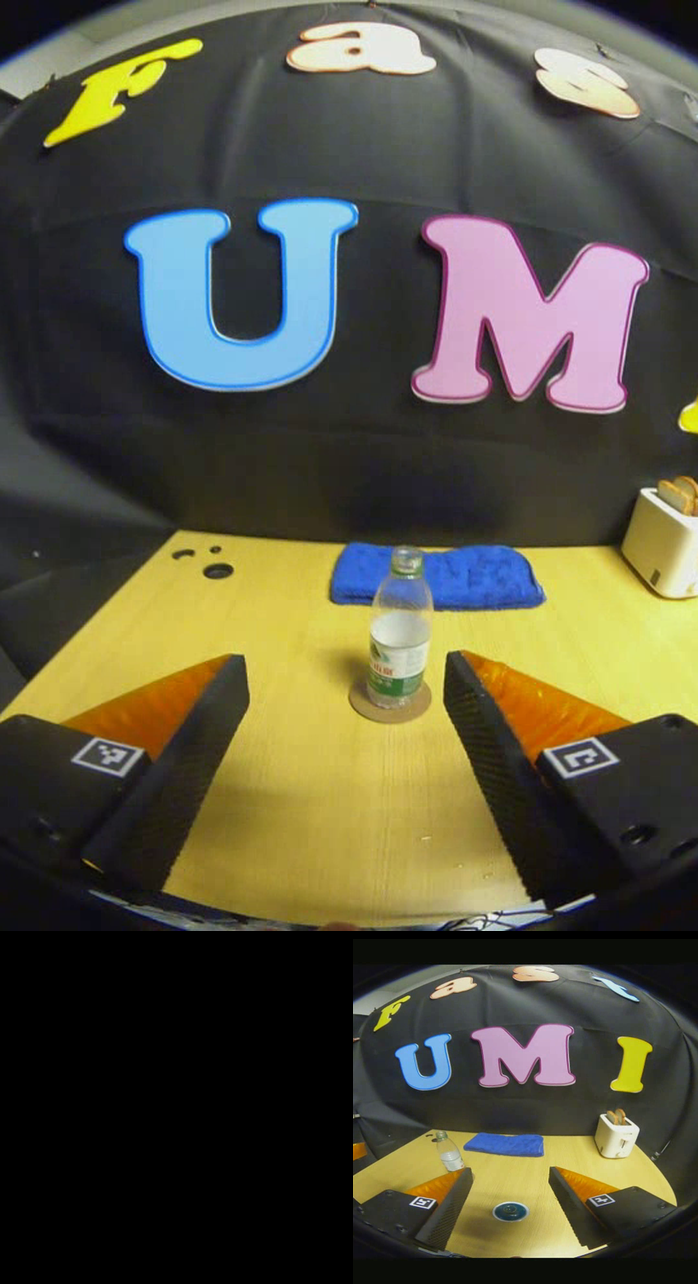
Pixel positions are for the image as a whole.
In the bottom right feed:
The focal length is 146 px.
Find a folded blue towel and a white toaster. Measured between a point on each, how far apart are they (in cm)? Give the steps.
Folded blue towel: at (504, 1144), depth ~ 66.1 cm
White toaster: at (616, 1137), depth ~ 41.4 cm
Offset in the image plane ~ 41.7 cm
Depth offset = 66.1 - 41.4 = 24.7 cm
Total distance = sqrt(offset in the image plane**2 + depth offset**2) = sqrt(41.7**2 + 24.7**2) = 48.5 cm
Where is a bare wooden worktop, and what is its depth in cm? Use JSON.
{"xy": [512, 1179], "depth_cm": 46.0}
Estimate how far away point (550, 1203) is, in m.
0.34
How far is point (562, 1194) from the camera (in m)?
0.10
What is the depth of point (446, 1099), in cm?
62.2
